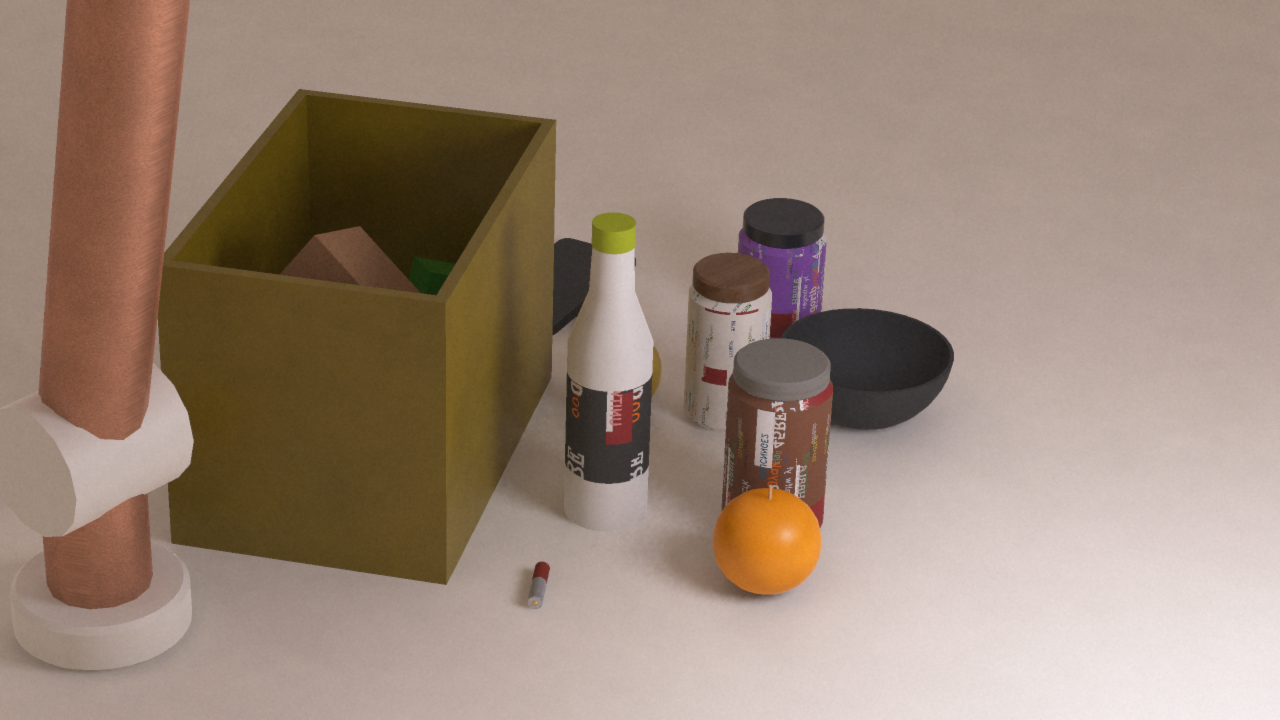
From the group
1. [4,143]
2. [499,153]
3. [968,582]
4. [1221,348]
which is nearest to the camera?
[968,582]

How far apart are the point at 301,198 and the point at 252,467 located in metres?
0.287

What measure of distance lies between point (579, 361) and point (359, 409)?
0.530 feet

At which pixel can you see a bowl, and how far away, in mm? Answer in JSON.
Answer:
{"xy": [877, 364], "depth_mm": 2170}

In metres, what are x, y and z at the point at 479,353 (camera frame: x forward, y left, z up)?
(1.917, 0.111, 0.004)

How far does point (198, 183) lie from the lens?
2450 millimetres

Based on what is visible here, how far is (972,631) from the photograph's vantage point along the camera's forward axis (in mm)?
1882

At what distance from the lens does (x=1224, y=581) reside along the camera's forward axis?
1.946 metres

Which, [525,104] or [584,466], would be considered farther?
[525,104]

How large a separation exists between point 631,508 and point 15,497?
44.0cm

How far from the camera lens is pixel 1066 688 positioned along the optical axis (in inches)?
71.99

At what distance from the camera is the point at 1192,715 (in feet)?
5.928

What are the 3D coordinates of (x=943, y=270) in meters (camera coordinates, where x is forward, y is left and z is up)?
(2.348, -0.257, 0.076)

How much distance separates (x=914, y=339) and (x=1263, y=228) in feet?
1.467

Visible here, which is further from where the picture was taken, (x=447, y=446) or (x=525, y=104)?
(x=525, y=104)

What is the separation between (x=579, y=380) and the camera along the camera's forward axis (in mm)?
1926

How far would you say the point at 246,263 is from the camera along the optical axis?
6.560 feet

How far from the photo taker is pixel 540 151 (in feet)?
6.634
